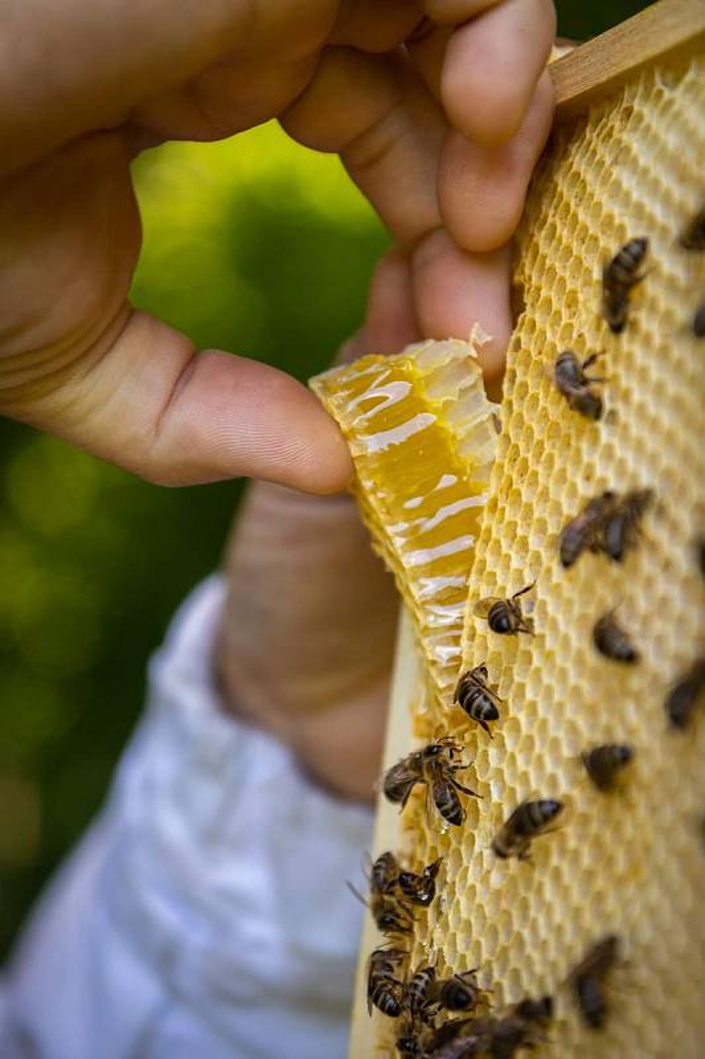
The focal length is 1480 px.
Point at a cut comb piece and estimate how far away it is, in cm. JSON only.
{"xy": [419, 477], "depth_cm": 25.2}
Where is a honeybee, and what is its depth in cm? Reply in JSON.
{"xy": [431, 775], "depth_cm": 24.4}
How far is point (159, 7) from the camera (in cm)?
21.8
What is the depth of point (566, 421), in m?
0.231
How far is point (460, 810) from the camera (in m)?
0.237
